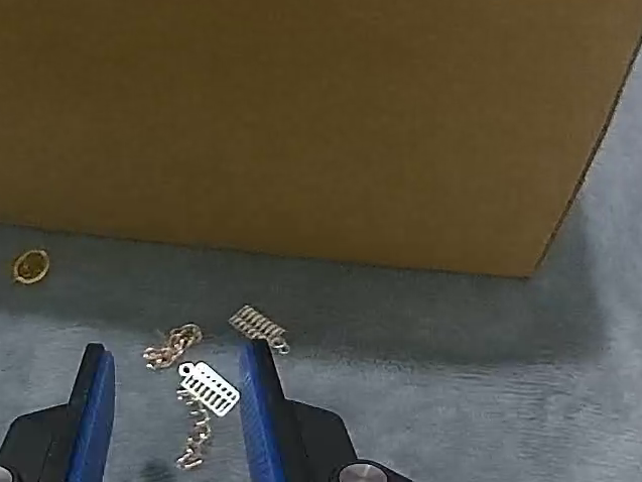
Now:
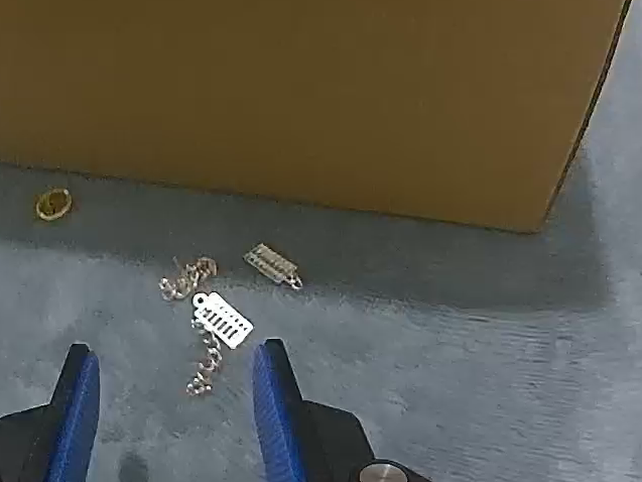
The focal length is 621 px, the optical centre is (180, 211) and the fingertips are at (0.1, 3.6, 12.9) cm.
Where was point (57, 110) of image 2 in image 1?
[29, 173]
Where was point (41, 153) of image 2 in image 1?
[19, 211]
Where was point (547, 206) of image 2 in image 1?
[541, 253]
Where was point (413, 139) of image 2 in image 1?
[401, 198]
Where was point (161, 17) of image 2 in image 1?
[131, 85]
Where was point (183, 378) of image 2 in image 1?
[173, 452]
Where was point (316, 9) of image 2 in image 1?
[298, 76]
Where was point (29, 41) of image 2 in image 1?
out of view
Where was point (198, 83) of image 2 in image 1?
[173, 148]
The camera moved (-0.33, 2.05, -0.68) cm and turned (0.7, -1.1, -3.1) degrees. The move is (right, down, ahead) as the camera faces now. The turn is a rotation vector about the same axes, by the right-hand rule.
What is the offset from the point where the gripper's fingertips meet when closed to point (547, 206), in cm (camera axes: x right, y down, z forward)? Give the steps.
Match in image 1: (541, 253)
Lens distortion: too large to triangulate
Estimated depth ≈ 15.3 cm
Right of the camera ≈ 10.4 cm
Down from the camera ≈ -0.2 cm
Offset = (right, down, depth) - fingertips = (10.4, -0.2, 15.3) - (0.1, 3.6, 12.9) = (10.3, -3.8, 2.4) cm
Between the fingers? no
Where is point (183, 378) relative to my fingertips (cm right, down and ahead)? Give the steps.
Match in image 1: (173, 452)
Lens distortion: too large to triangulate
Estimated depth ≈ 15.9 cm
Right of the camera = (x - centre x) × depth / focal length = (183 - 180) × 15.9 / 621 = 0.1 cm
Down from the camera = (y - centre y) × depth / focal length = (378 - 211) × 15.9 / 621 = 4.3 cm
Offset = (right, down, depth) - fingertips = (0.1, 4.3, 15.9) - (0.1, 3.6, 12.9) = (0.0, 0.7, 3.0) cm
Between the fingers? no
